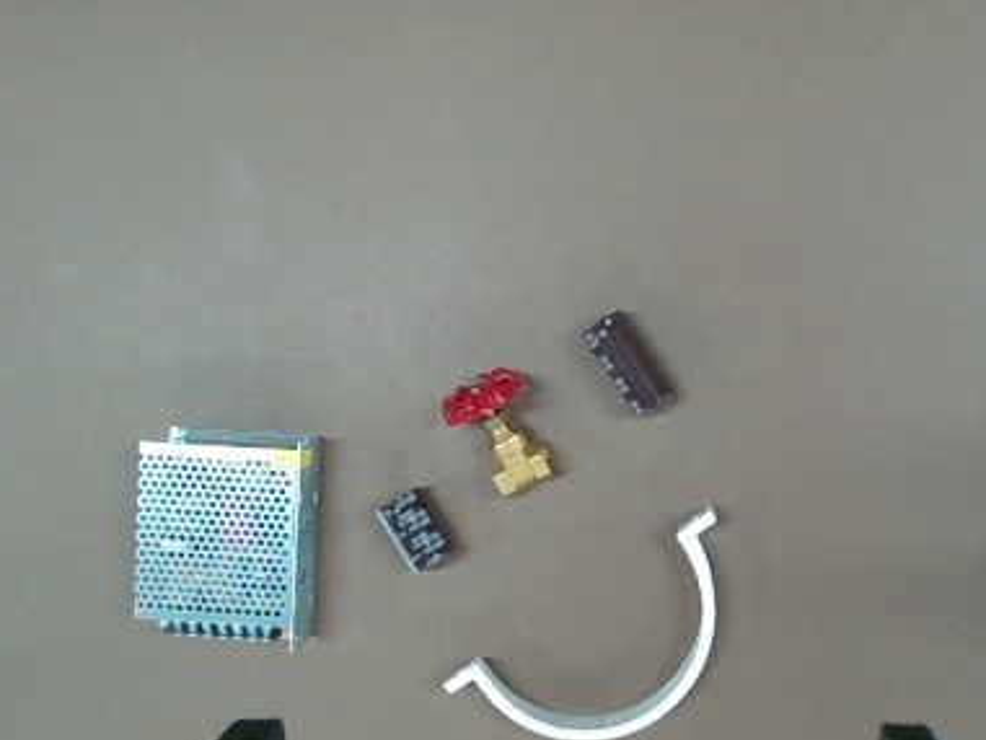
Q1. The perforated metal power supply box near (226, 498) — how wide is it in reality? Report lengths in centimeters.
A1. 10.4 centimeters.

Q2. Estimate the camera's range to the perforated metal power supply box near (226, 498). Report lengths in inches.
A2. 23.7 inches.

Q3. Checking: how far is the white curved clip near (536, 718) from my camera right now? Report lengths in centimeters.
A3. 62.5 centimeters.

